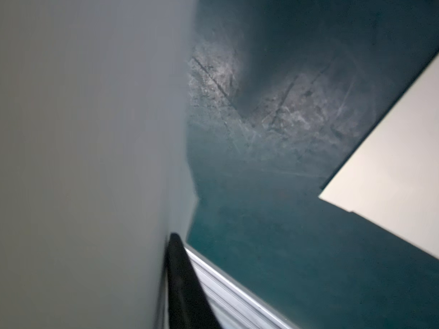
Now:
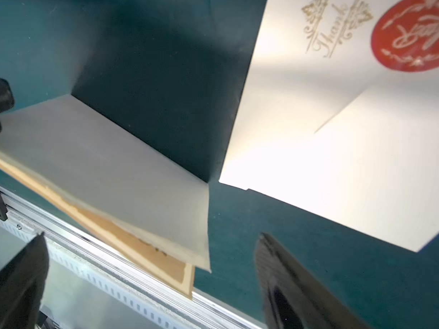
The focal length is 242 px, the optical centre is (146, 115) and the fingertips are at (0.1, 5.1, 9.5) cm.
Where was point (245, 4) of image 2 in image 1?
[426, 23]
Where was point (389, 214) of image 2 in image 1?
out of view
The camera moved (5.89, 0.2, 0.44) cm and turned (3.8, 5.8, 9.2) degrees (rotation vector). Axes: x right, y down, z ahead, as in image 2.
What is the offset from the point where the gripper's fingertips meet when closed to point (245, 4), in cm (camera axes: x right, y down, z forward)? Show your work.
Match in image 1: (426, 23)
Lens distortion: small
Corrected for the turn = (426, 23) rotated by (-3.8, -5.8, -9.2) degrees = (354, 13)
Parallax in x = 354 - 245 = 109 px
Pixels from centre = 354 - 146 = 208 px
Depth = (focal length · move right - pixels from centre · move ahead) / parallax = (242 · 5.89 - 208 · 0.44) / 109 = (1425.38 - 91.52) / 109 = 1333.86 / 109 = 12.2 cm
Right of the camera ≈ 5.0 cm
Down from the camera ≈ -5.3 cm
Offset = (right, down, depth) - fingertips = (5.0, -5.3, 12.2) - (0.1, 5.1, 9.5) = (4.9, -10.4, 2.7) cm
Between the fingers? no
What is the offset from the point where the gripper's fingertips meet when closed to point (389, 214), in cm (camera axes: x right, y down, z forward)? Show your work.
Match in image 1: out of view, so can't triangulate
Depth ≈ 13.4 cm
Right of the camera ≈ 13.5 cm
Down from the camera ≈ 5.1 cm
Offset = (right, down, depth) - fingertips = (13.5, 5.1, 13.4) - (0.1, 5.1, 9.5) = (13.4, 0.0, 3.9) cm
Between the fingers? no
